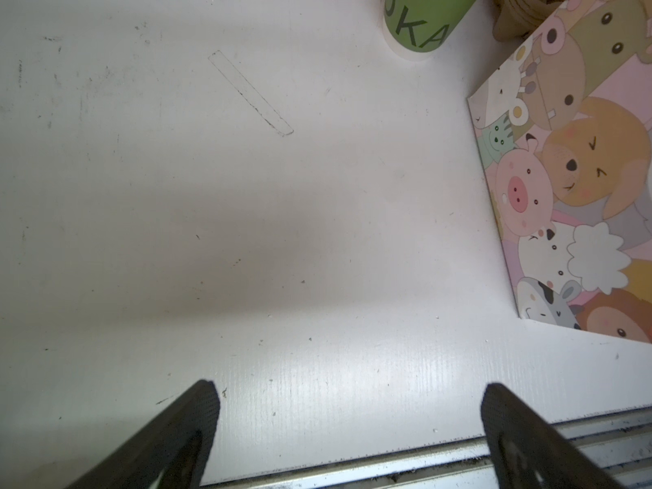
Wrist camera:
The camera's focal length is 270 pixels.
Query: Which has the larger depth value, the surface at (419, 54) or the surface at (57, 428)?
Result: The surface at (419, 54), by depth.
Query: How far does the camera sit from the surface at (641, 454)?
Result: It's about 24.4 cm away.
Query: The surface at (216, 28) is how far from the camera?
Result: Looks like 24.6 cm.
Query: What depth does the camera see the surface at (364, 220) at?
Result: Around 24.2 cm.
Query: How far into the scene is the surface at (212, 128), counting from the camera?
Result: I'd say 23.7 cm.
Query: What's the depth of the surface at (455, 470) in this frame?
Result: The surface at (455, 470) sits about 22.8 cm away.
